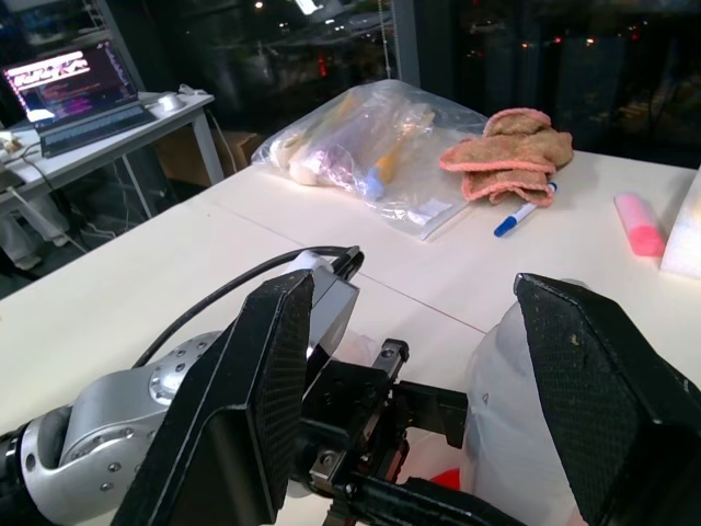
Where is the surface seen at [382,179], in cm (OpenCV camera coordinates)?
(5.4, -12.0, 62.3)

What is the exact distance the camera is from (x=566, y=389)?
77 millimetres

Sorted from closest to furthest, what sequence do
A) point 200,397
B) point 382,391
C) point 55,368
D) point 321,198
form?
point 200,397
point 382,391
point 55,368
point 321,198

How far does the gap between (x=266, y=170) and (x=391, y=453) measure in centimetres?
64.0

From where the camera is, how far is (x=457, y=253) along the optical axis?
1.648 ft

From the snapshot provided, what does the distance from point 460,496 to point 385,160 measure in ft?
1.851

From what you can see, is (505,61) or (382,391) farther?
(505,61)

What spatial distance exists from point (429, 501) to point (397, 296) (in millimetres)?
325

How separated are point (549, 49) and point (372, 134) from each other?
599 millimetres

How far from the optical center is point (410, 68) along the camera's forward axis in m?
1.077

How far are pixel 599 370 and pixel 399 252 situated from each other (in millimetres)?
459

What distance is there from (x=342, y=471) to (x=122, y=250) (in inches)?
24.24

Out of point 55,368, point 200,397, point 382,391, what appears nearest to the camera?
point 200,397

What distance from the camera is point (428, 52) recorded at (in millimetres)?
1092

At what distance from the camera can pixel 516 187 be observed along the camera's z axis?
0.526 m

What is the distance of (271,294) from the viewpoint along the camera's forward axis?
0.263 ft

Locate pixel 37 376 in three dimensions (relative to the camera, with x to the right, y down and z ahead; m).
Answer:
(-0.335, 0.125, 0.464)

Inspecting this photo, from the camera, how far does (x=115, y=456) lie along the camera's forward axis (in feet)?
0.639

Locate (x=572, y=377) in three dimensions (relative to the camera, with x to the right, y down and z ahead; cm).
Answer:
(4.0, 2.0, 7.5)

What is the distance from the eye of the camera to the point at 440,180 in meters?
0.619

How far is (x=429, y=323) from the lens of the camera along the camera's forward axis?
0.423m

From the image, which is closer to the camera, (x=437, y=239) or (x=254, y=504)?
(x=254, y=504)

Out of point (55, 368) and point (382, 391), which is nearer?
point (382, 391)
